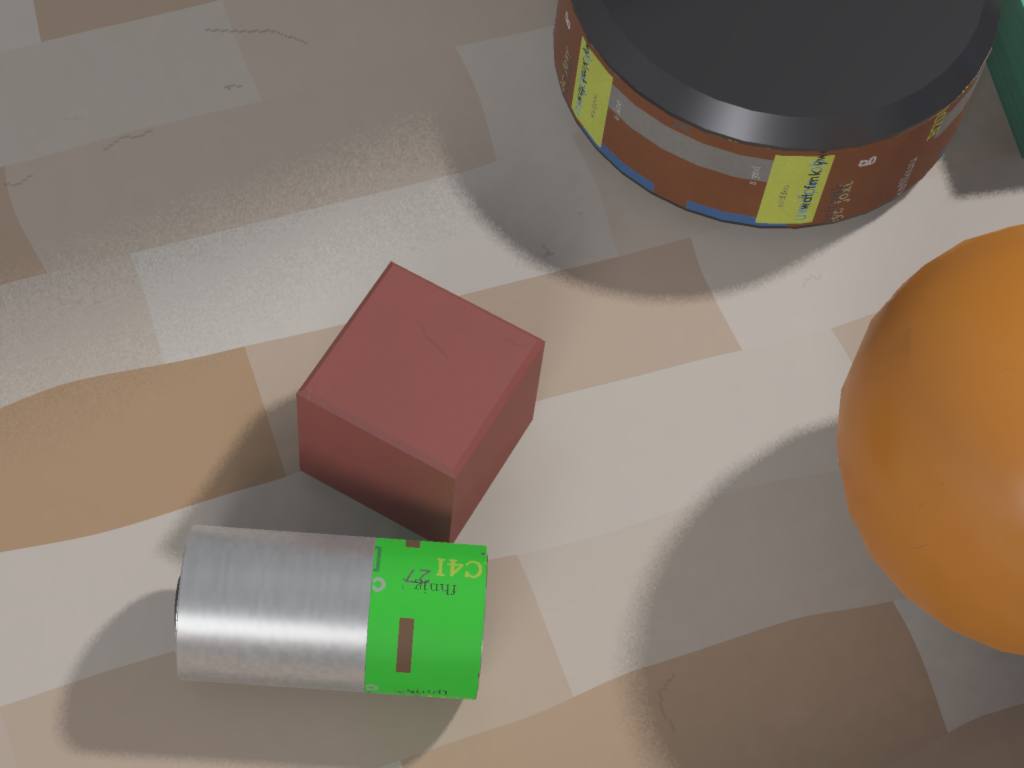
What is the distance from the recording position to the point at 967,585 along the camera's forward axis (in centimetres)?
33.1

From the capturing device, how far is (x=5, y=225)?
1.308ft

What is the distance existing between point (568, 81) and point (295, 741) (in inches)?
5.58

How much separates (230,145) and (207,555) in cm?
10.3

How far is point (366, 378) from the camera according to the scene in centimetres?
35.2

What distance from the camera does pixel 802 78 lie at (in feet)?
1.261

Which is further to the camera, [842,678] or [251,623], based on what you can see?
[842,678]

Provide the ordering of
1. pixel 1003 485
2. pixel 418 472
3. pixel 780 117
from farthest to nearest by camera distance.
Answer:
pixel 780 117
pixel 418 472
pixel 1003 485

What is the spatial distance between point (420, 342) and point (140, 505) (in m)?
0.060

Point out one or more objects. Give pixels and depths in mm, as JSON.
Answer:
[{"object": "battery", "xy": [331, 612], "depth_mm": 338}]

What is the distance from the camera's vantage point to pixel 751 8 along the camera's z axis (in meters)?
0.392

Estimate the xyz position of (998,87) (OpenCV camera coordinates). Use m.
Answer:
(0.100, -0.061, 0.429)

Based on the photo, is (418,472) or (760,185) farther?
(760,185)

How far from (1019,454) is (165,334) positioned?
16.0 centimetres

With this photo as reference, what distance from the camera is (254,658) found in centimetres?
34.0

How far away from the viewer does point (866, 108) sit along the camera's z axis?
15.04 inches

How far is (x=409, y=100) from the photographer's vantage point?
0.419m

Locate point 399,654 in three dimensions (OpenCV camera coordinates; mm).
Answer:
(-18, 44, 339)
